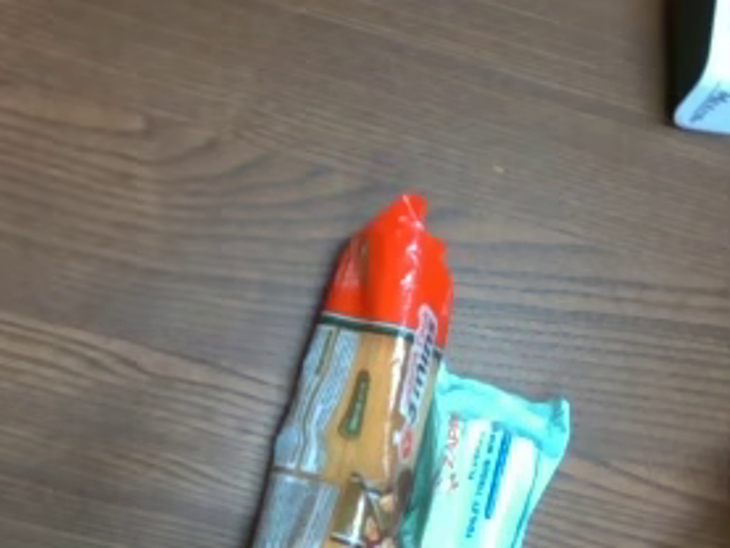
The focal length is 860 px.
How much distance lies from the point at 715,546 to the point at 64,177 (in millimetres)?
410

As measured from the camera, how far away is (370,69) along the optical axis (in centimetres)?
50.4

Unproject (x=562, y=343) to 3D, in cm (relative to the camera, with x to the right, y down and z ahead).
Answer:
(11.2, 4.0, 48.2)

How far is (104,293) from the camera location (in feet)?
1.476

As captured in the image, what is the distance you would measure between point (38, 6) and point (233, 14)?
0.107 m

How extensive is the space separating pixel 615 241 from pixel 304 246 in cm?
18.4

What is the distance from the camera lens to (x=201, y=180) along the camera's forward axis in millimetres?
472

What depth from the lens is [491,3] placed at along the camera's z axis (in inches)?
20.77

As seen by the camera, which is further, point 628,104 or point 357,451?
point 628,104

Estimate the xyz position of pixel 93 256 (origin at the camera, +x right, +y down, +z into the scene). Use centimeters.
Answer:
(-14.2, -0.9, 45.4)

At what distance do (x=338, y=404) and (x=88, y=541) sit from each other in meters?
0.141

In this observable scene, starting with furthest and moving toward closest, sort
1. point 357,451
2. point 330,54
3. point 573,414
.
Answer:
point 330,54
point 573,414
point 357,451

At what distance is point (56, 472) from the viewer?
42.5 cm

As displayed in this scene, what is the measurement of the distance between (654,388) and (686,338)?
0.037 meters

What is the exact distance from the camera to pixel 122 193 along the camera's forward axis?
46.4 centimetres

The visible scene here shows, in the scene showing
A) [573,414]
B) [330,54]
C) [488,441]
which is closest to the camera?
[488,441]

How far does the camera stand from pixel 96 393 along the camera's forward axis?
43.7 cm

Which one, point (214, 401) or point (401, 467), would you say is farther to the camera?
point (214, 401)

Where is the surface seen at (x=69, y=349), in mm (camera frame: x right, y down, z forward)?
(-150, 38, 441)

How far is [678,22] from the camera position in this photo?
0.529 metres

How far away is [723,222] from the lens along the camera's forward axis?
1.694 feet

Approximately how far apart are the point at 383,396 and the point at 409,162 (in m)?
0.152
